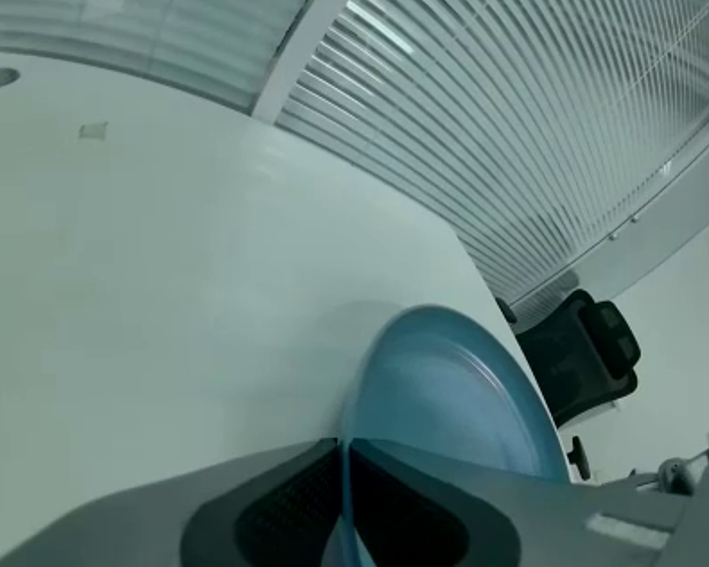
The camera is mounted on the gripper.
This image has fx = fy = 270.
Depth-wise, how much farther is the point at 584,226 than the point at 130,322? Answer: 64.6 cm.
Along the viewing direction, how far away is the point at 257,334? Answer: 13.7 cm.
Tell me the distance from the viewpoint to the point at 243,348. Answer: 12.6 cm.
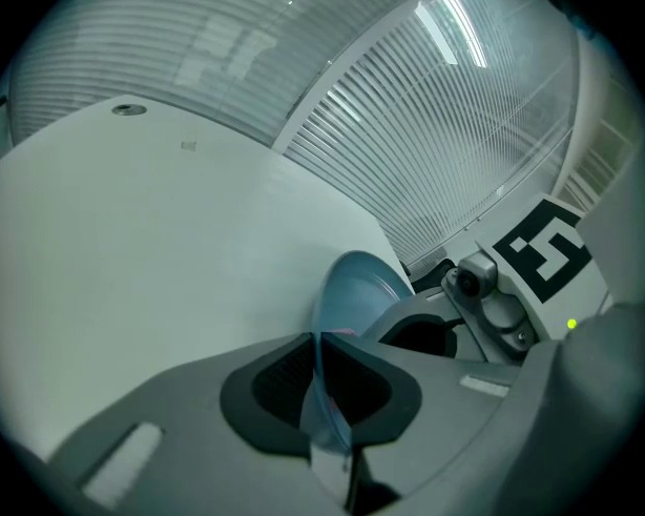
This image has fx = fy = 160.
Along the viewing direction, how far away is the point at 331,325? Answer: 16.1 cm.
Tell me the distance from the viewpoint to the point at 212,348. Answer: 8.0 cm.
